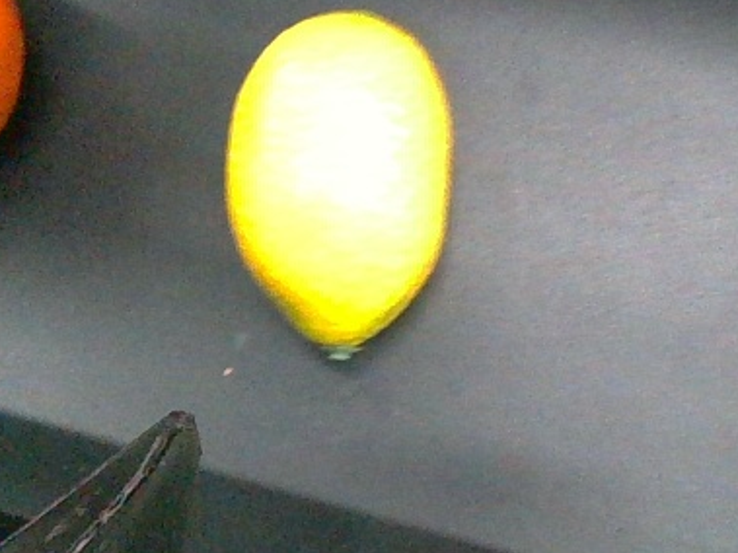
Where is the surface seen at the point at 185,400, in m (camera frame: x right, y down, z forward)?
(-0.050, 0.034, 0.222)

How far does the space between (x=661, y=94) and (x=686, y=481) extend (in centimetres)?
10.6

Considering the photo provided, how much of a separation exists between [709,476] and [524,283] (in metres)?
0.071

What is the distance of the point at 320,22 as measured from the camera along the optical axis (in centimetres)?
18.8

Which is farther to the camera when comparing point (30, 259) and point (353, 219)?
point (30, 259)

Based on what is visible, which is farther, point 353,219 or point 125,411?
point 125,411

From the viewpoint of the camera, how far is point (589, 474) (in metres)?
0.203

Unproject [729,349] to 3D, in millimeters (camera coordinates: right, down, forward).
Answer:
(96, 20, 199)

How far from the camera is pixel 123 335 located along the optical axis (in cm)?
22.6

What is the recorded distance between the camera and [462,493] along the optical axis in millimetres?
207

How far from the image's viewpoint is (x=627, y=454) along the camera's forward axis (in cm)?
20.1

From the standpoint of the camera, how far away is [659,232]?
0.205m

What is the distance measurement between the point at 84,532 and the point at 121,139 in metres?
0.173

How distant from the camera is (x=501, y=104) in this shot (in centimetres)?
21.6

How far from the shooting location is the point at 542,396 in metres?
0.206

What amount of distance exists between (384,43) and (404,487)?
0.115 m

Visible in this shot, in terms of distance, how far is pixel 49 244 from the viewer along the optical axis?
0.763 feet

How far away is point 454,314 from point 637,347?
0.050 metres

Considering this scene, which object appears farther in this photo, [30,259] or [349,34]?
[30,259]

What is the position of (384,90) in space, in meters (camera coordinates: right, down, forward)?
(0.004, -0.043, 0.178)

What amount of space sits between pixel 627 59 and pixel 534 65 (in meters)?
0.026
